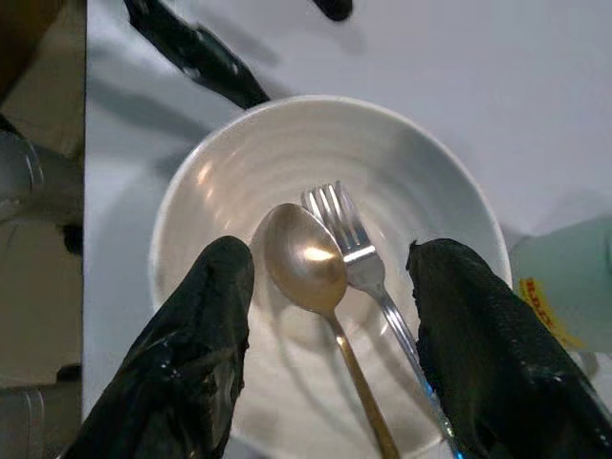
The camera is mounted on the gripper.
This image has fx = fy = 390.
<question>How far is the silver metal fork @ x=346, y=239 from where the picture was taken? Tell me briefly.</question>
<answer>Approximately 7.9 in.</answer>
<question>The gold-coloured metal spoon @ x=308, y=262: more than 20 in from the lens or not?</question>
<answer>No</answer>
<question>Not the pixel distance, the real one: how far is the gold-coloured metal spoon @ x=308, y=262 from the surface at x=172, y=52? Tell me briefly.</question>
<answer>Just about 6.5 in.</answer>
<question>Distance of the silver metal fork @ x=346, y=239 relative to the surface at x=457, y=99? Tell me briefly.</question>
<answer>About 6.2 in.</answer>
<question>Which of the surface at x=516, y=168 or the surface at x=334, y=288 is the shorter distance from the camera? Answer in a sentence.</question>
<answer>The surface at x=334, y=288 is in front.</answer>
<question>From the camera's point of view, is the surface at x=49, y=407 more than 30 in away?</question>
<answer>No</answer>
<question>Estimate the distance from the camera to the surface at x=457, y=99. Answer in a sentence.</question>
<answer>The camera is 11.1 in from the surface at x=457, y=99.</answer>
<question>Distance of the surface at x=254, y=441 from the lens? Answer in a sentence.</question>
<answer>Its depth is about 5.1 in.</answer>
